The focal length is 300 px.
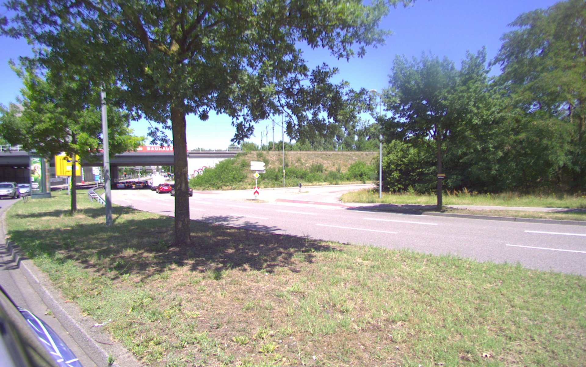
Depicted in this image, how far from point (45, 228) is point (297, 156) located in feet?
173

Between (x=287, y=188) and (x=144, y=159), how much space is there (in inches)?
1142

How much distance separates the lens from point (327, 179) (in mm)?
54914

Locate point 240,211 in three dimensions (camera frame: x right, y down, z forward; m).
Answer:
(-2.91, 1.69, 18.46)

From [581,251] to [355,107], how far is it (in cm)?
615

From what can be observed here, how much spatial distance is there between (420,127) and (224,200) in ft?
66.5

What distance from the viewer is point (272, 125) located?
71.5 metres

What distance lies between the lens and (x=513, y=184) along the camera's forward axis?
2203cm

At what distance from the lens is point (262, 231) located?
991 centimetres

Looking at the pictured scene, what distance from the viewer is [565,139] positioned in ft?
58.6

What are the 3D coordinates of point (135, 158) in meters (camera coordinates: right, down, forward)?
(-28.85, -4.43, 57.34)

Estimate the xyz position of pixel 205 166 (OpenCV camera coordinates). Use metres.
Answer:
(-15.99, -2.96, 58.63)

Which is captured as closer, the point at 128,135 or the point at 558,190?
the point at 128,135

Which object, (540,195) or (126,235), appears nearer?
(126,235)

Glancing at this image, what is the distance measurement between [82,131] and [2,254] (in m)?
7.45

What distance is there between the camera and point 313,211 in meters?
18.4

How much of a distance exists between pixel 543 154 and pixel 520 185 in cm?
318

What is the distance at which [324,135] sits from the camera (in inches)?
235

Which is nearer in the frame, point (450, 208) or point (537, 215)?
point (537, 215)

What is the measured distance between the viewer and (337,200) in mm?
30319

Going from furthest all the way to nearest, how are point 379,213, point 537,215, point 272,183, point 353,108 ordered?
point 272,183 > point 379,213 > point 537,215 > point 353,108

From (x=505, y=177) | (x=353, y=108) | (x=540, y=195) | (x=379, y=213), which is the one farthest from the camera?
(x=505, y=177)

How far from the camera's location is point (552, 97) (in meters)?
20.0
